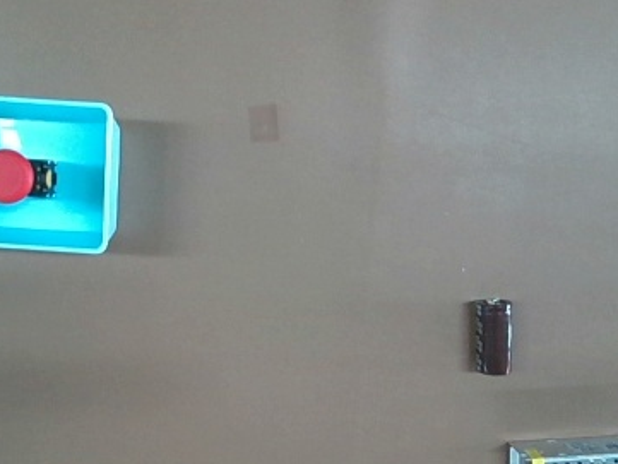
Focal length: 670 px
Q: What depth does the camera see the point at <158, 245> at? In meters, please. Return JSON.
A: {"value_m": 0.551}
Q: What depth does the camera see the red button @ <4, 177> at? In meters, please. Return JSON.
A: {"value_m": 0.461}
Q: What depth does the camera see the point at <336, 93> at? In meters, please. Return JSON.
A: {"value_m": 0.557}
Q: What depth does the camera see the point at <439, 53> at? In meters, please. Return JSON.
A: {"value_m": 0.563}
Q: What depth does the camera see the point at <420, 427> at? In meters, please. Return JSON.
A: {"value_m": 0.584}
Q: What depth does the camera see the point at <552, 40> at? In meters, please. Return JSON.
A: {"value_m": 0.572}
